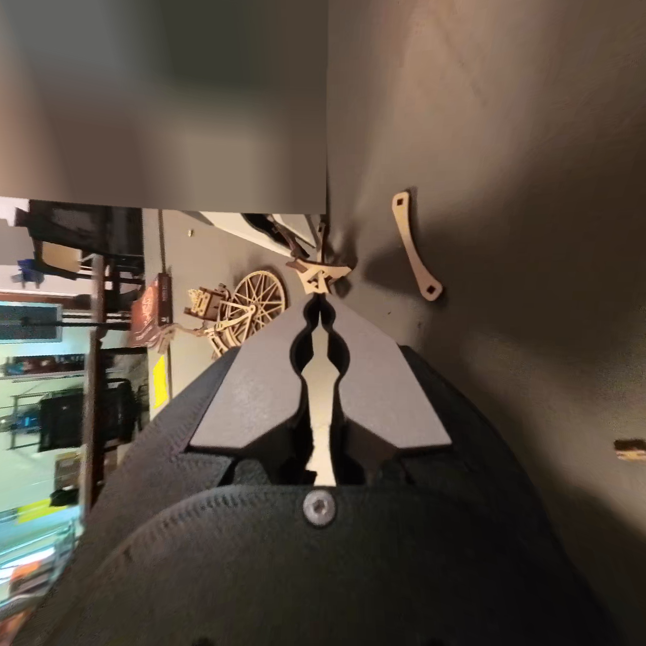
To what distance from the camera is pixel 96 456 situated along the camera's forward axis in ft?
6.152

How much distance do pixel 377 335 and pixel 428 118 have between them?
0.353ft

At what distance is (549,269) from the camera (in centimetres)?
9.4

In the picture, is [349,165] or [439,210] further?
[349,165]

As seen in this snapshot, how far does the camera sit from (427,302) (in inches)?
4.96

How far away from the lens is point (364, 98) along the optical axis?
0.156 metres

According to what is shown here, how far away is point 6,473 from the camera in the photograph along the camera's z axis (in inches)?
158.69

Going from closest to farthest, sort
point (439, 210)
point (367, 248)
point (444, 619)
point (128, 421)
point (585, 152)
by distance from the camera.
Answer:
point (444, 619)
point (585, 152)
point (439, 210)
point (367, 248)
point (128, 421)

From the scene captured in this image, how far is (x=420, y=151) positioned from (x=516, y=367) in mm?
106

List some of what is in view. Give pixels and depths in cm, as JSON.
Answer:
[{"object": "small wooden block", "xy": [633, 454], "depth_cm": 7.7}, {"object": "brown box", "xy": [153, 307], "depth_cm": 45.6}]

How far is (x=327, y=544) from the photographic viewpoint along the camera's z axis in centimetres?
4.6

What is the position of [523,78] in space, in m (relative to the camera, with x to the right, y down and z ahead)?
(0.074, -0.090, 0.100)

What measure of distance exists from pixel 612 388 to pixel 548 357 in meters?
0.017

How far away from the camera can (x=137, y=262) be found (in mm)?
1934

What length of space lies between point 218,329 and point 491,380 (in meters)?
0.206

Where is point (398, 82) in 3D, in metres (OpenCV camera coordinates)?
(0.039, -0.123, 0.139)

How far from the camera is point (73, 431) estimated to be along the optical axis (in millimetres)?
2420

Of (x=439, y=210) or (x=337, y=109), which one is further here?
(x=337, y=109)
